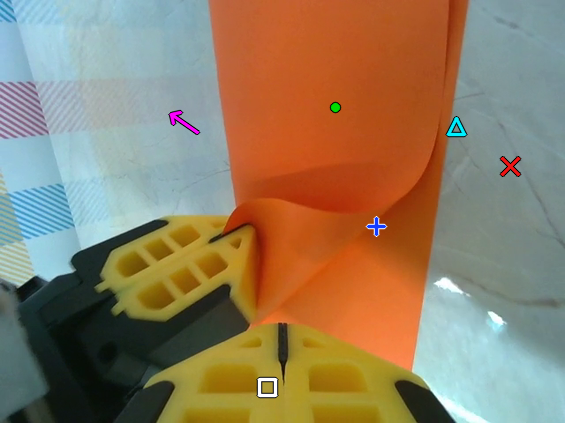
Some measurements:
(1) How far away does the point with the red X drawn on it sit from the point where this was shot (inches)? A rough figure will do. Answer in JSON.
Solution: {"estimate_in": 3}
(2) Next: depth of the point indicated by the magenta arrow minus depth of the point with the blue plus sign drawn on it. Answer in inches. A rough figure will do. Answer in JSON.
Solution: {"estimate_in": 3}
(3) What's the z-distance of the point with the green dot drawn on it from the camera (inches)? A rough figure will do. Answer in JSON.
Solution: {"estimate_in": 4}
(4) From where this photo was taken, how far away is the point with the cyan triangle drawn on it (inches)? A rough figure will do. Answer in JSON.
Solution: {"estimate_in": 3}
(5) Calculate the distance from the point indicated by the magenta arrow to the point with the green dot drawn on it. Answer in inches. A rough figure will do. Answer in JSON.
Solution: {"estimate_in": 5}
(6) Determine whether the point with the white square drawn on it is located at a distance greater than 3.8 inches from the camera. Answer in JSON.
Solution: {"estimate": false}
